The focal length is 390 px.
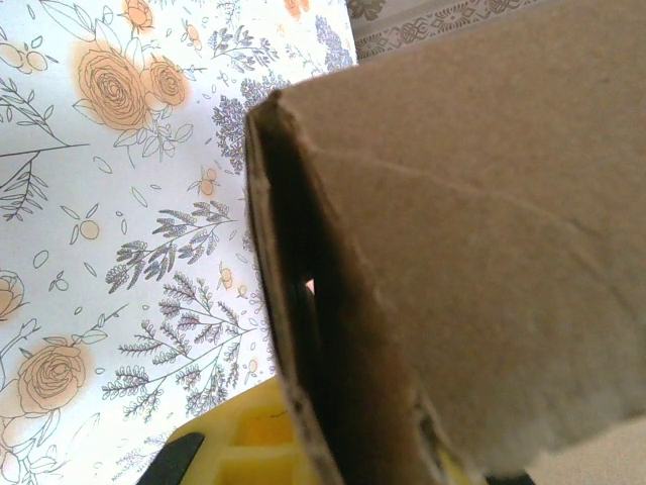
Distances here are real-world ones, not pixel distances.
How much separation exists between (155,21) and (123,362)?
19.9 centimetres

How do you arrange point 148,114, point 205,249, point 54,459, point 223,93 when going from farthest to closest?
point 223,93 → point 205,249 → point 148,114 → point 54,459

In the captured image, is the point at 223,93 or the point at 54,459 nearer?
the point at 54,459

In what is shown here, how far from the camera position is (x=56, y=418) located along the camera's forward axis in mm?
161

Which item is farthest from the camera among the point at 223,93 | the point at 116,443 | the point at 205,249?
the point at 223,93

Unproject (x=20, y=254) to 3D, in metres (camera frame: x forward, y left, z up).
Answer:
(0.157, 0.123, -0.004)

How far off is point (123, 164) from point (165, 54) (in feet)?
0.276

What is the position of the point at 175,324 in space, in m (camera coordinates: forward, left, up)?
(0.223, 0.086, -0.047)

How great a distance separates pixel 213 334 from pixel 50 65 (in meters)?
0.166

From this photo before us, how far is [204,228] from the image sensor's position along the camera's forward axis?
25.5 cm

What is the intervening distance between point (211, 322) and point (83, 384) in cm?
8.6

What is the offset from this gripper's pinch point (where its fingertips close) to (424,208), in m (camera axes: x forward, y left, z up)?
(-0.040, -0.012, 0.039)

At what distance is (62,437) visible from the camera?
0.162m

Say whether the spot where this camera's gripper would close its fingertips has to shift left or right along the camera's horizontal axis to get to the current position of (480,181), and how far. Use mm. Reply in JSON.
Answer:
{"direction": "right", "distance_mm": 20}

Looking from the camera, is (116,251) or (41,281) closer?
(41,281)

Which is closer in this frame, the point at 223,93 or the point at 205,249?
the point at 205,249

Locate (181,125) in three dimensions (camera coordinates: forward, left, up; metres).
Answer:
(0.248, 0.092, 0.074)

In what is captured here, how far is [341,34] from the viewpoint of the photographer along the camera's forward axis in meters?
0.554

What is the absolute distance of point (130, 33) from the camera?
0.219 metres

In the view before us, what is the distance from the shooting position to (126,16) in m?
0.219

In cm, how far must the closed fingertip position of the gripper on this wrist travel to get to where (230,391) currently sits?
18.8

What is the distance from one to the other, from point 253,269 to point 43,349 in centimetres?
15.4

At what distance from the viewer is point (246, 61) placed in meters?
0.324

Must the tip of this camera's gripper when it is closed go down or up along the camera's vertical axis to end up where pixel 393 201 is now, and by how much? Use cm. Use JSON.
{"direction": "up", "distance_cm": 4.0}

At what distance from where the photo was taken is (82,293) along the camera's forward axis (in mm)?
177

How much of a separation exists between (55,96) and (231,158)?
12.6 centimetres

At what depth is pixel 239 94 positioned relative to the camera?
0.310 m
